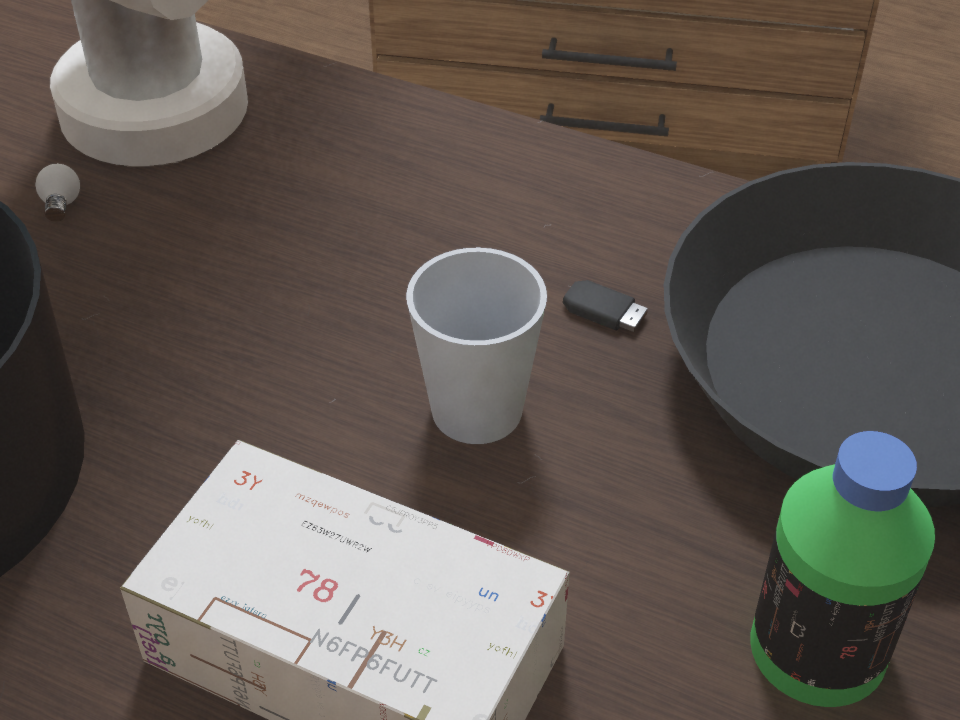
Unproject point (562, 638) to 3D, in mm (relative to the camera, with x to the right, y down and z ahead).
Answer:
(37, 126, 646)

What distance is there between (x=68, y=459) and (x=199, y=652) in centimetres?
14.4

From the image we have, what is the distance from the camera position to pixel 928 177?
0.818 metres

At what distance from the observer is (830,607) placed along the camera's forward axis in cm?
58.1

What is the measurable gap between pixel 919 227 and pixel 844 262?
0.048 metres

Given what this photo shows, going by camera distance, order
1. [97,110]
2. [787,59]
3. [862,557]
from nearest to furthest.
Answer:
[862,557], [97,110], [787,59]

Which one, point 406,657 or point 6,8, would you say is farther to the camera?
point 6,8

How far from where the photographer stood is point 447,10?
5.621 feet

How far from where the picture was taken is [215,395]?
762mm

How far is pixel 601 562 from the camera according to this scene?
68.7 centimetres

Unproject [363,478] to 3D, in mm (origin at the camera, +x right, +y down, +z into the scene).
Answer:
(-59, 60, 723)

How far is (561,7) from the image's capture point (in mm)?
1689

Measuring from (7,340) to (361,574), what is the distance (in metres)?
0.286

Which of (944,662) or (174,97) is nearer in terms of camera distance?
(944,662)

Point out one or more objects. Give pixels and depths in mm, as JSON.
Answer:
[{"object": "plug", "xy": [604, 306], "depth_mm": 795}, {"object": "bulb", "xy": [57, 189], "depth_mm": 848}]

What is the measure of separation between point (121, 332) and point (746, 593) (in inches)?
14.48

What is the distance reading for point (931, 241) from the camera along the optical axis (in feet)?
2.710

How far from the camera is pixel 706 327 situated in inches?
30.99
